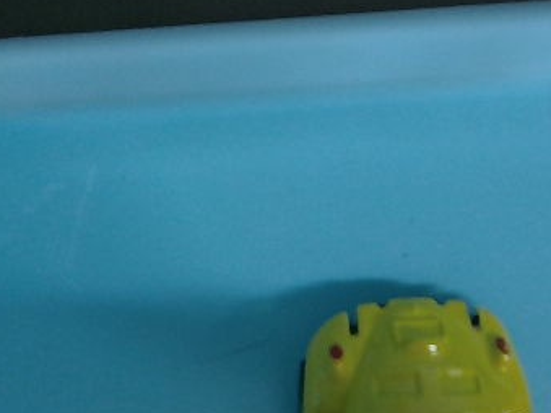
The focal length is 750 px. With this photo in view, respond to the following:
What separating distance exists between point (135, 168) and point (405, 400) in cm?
7.1

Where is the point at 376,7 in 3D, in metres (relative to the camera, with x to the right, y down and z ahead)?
(0.020, -0.039, 0.143)

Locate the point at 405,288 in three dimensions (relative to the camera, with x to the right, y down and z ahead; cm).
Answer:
(2.8, 1.8, 16.1)

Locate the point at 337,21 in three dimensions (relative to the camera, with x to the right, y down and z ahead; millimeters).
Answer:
(12, -36, 144)

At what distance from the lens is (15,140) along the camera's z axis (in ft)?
0.519

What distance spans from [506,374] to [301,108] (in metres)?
0.064

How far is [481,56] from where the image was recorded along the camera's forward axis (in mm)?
143

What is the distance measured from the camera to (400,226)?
15.6 centimetres

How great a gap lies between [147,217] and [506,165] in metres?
0.075

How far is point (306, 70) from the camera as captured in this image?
5.80 inches

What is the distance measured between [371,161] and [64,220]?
6.6 cm

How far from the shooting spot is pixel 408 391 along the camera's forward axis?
0.423 ft

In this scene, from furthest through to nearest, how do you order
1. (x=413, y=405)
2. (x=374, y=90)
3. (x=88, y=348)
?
1. (x=88, y=348)
2. (x=374, y=90)
3. (x=413, y=405)

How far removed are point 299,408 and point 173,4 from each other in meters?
0.088

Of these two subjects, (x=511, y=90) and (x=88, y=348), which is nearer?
(x=511, y=90)

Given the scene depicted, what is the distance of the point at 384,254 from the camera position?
0.521 ft

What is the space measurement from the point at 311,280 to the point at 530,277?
0.047m

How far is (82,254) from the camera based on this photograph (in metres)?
0.165

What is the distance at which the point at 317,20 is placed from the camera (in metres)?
0.145

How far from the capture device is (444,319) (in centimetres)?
14.1

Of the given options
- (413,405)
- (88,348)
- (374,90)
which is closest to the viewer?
(413,405)

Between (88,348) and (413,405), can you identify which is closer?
(413,405)
